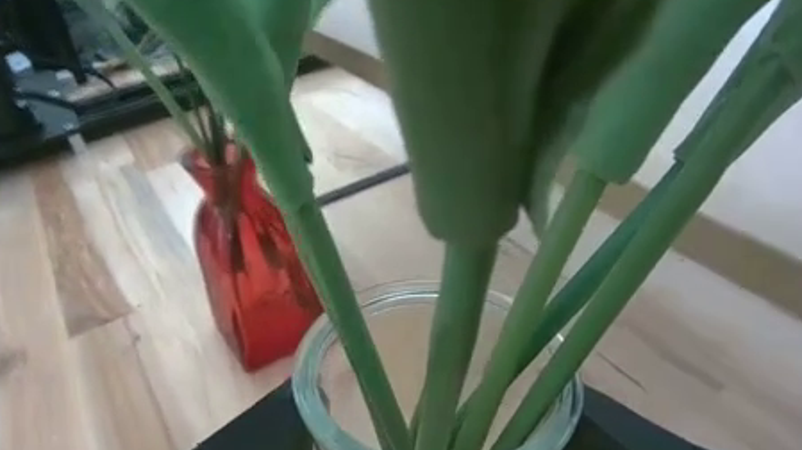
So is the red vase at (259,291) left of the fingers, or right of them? Confirmed: left.
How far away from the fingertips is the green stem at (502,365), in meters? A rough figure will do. Close to 0.03m.
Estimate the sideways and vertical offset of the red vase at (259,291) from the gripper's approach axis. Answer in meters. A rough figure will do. The gripper should go 0.07m to the left and 0.04m down.
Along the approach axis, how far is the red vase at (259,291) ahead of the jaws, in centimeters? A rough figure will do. Approximately 18cm.
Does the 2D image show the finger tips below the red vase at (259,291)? Yes.
